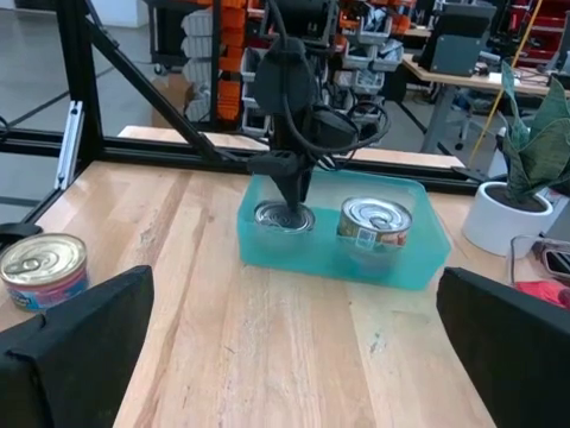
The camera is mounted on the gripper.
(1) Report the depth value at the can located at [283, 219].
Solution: 480 mm
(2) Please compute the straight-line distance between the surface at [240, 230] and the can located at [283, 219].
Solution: 58 mm
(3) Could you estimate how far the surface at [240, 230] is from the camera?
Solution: 453 mm
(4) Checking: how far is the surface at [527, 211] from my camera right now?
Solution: 554 mm
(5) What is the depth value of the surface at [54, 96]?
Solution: 2982 mm
